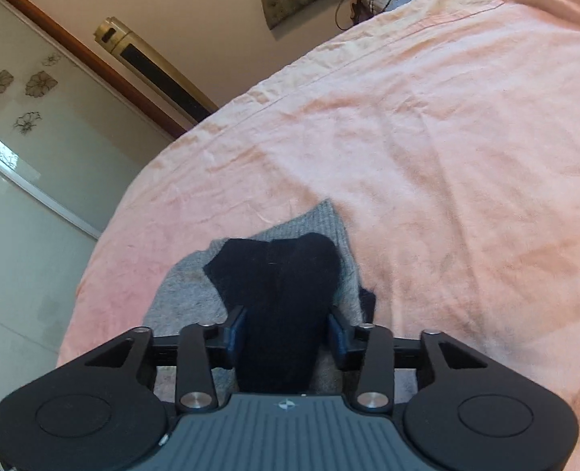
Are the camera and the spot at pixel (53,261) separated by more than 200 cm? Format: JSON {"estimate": false}
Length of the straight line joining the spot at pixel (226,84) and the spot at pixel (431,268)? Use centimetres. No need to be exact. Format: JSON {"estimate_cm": 135}
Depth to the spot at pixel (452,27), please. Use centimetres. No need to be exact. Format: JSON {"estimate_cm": 24}
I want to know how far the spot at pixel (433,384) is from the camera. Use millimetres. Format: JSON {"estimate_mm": 59}
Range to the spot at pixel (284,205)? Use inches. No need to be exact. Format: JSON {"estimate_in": 10}
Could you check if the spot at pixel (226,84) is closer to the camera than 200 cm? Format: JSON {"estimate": true}
